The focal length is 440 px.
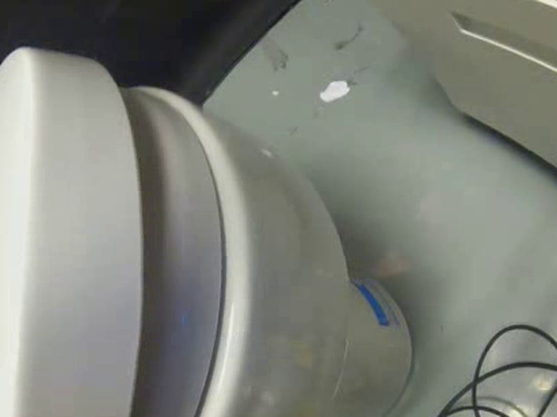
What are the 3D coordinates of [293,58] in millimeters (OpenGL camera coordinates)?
(41, 288, -707)

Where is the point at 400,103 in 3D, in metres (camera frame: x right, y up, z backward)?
(0.167, 0.166, -0.566)

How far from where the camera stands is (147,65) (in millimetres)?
807

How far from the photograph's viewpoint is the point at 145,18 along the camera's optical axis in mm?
726

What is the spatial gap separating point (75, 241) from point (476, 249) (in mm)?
437

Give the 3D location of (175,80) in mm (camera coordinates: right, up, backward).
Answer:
(-188, 310, -870)

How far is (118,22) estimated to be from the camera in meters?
0.702

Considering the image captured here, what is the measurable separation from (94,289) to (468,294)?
16.79 inches

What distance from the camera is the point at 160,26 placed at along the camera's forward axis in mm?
754

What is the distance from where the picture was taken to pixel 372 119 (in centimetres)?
58.5

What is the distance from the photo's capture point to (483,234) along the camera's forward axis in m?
0.448

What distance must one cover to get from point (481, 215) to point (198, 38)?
63.6 cm

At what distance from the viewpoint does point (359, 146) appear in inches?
22.98

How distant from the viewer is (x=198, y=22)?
0.784 meters

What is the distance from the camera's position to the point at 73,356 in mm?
92
